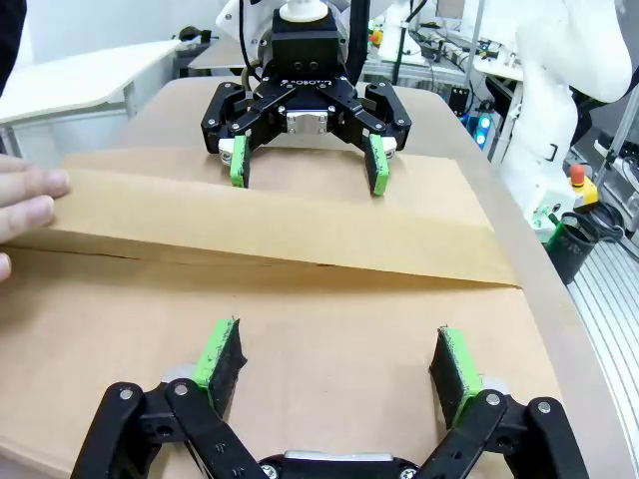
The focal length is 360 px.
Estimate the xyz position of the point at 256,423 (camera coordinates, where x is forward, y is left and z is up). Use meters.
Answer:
(0.127, 0.025, -0.069)

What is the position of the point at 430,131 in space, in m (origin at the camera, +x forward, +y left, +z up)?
(0.570, -0.187, 0.191)

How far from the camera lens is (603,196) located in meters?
0.730

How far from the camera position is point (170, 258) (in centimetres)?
18.9

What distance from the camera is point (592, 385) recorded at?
0.241m

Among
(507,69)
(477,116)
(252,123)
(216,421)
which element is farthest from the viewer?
(477,116)

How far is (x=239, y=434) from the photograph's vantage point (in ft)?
0.405

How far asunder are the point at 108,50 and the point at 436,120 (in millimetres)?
1190

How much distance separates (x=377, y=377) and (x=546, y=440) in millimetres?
79

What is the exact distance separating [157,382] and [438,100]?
29.31 inches

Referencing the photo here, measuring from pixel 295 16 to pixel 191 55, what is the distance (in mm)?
2645

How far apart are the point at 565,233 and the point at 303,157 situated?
1.585 ft

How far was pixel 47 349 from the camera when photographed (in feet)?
0.447

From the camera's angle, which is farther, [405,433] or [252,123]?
[252,123]

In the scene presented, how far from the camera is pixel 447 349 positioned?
0.125 meters

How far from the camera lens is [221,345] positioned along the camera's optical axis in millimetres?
121

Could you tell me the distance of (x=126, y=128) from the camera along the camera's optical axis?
21.01 inches

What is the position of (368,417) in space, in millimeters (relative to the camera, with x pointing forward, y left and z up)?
(131, -19, -68)

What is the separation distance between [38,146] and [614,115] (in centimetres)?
357.7

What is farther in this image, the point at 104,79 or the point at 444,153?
the point at 104,79

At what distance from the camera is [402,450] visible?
0.121m

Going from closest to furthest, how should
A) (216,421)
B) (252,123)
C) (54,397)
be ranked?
(216,421), (54,397), (252,123)

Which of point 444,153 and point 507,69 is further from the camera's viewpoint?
point 507,69
